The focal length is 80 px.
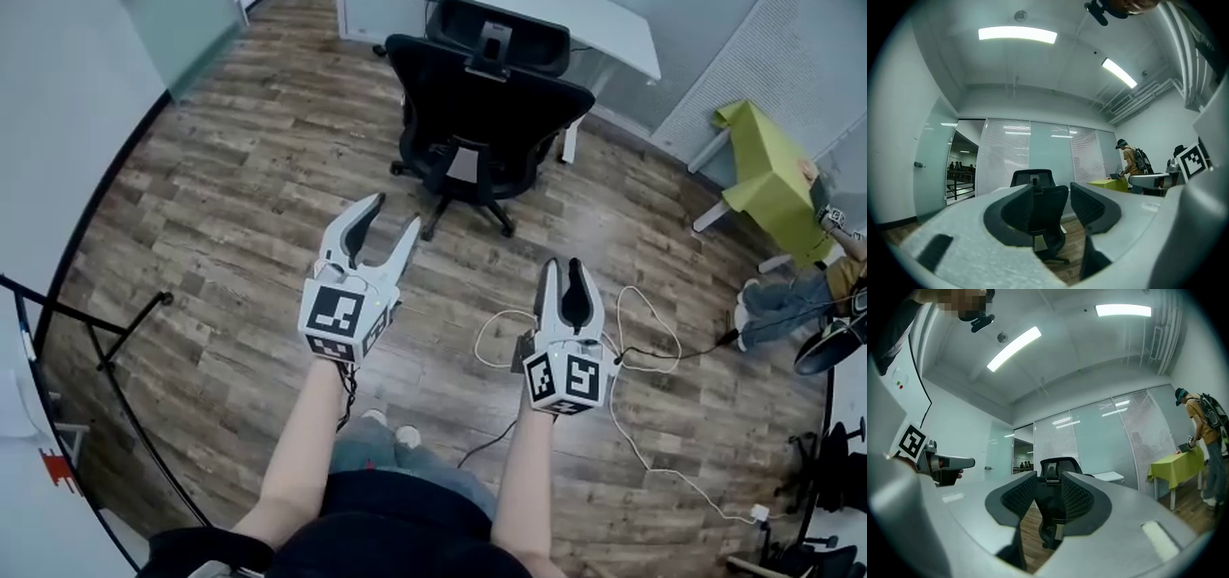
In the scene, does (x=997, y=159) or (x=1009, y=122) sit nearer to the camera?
(x=997, y=159)

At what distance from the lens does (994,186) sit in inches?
56.31

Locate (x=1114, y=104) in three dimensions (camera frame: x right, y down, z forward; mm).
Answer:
(2394, -1462, 2535)

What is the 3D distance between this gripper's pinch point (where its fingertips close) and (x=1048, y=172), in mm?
541

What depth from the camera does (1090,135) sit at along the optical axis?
2.41 m

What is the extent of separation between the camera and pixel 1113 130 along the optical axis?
111.02 inches

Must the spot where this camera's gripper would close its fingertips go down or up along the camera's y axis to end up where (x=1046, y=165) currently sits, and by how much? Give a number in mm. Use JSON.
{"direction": "down", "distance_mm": 434}

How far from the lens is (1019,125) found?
1.94 meters

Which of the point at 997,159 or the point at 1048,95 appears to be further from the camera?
the point at 1048,95

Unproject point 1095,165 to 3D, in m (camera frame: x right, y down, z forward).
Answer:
(1.254, 0.609, 2.142)

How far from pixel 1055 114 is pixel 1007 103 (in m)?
1.32

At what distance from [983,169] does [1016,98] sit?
1.97m

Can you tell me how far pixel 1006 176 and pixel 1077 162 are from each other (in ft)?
5.42

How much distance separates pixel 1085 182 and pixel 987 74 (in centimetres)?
369.4

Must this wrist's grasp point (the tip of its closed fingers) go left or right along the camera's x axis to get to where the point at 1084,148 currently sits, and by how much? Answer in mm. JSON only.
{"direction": "right", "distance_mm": 941}

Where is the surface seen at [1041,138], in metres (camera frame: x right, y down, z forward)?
(-0.176, -0.119, 1.993)

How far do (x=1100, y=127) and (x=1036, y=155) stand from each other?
2321mm

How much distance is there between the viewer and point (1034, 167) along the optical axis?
5.768ft

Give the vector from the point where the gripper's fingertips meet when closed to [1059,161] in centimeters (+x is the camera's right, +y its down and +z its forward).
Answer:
(22.5, 35.6, 183.2)

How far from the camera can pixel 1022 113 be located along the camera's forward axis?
2.04 meters

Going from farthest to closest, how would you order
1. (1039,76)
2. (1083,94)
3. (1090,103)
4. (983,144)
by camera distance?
(1090,103) > (1083,94) > (1039,76) > (983,144)

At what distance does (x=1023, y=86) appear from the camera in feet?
7.17

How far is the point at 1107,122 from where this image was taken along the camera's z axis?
2.84 metres

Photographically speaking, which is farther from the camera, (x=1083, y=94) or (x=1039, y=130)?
(x=1083, y=94)

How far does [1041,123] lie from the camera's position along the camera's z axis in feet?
6.91

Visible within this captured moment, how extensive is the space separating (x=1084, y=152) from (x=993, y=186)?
7.507ft

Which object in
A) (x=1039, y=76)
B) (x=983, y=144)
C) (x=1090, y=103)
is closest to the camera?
(x=983, y=144)
